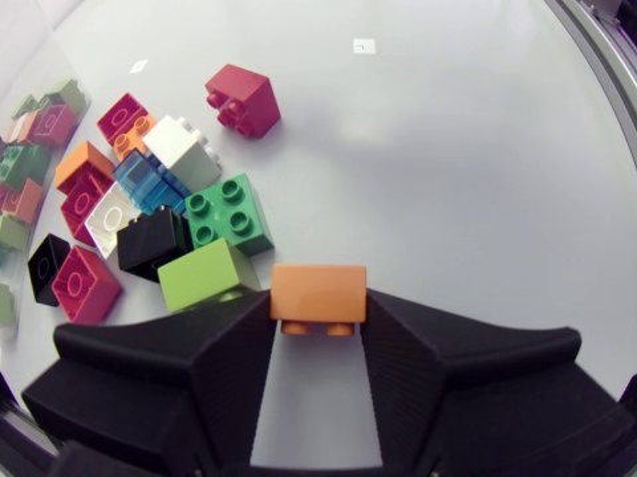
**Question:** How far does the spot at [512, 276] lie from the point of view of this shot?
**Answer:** Close to 12.1 cm.

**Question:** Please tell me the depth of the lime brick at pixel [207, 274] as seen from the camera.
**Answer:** Its depth is about 10.4 cm.

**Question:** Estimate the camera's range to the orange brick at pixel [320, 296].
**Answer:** Estimated at 10.3 cm.

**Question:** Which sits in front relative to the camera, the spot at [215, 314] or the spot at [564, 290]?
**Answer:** Looks like the spot at [215, 314].

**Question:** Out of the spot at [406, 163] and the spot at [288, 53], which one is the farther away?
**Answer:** The spot at [288, 53], I'd say.

